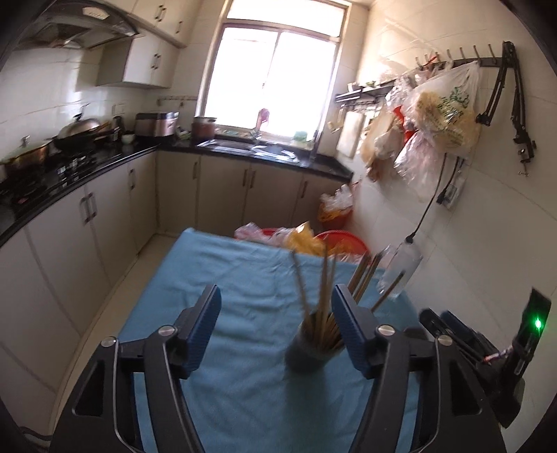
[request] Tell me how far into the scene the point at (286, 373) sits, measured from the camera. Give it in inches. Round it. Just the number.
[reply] 13
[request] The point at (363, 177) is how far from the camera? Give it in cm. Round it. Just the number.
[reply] 126
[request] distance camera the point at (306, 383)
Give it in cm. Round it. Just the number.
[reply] 31
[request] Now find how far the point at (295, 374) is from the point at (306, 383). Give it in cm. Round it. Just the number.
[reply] 3
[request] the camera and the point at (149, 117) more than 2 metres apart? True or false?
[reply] False.
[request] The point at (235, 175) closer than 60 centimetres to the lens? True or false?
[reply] False.
